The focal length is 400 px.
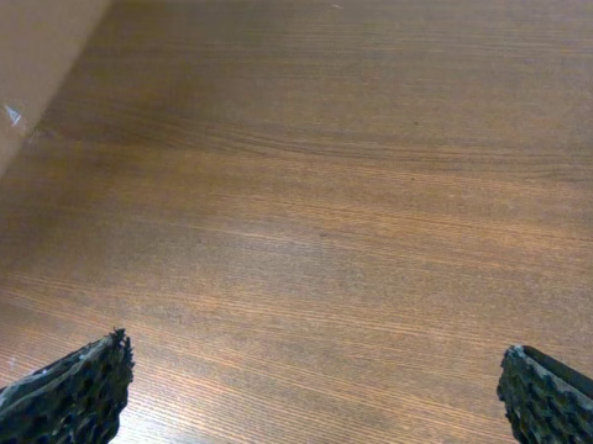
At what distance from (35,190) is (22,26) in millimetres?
223

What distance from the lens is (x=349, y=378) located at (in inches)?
13.44

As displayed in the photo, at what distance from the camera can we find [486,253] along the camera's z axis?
360 millimetres

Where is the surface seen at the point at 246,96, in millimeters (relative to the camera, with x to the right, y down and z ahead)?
(-63, -159, 514)

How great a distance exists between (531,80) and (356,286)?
30.9 cm

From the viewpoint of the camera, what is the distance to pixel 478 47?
471mm

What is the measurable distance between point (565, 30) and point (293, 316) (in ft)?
1.51

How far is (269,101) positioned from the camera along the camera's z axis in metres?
0.50

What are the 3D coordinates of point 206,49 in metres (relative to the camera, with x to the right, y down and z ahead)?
(-0.125, -0.242, 0.572)

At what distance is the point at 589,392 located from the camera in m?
0.07

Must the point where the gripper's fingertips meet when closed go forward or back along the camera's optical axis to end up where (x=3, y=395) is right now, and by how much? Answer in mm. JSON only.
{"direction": "back", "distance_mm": 26}

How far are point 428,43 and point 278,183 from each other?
0.26 m

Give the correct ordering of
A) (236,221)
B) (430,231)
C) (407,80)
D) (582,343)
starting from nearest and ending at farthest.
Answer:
(582,343) < (430,231) < (236,221) < (407,80)

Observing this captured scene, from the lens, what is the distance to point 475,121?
42.5 cm

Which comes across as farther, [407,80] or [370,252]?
[407,80]

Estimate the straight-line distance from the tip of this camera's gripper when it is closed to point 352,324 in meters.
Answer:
0.28

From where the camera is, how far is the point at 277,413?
0.34m

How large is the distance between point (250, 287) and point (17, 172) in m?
0.37

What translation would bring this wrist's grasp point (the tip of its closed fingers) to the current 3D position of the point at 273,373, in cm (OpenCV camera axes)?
(-2.6, 10.0, 26.2)

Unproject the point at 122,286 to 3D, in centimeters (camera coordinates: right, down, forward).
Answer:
(-18.0, 6.8, 43.1)

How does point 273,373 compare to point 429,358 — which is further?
point 273,373

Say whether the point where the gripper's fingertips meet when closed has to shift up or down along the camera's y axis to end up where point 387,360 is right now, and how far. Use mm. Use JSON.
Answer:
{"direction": "down", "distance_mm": 86}

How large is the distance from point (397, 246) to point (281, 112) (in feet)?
0.73

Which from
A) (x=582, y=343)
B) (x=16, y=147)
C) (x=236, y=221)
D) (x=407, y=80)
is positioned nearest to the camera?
(x=582, y=343)

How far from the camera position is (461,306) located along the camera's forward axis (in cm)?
34.5

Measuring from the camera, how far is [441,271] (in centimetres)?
36.3
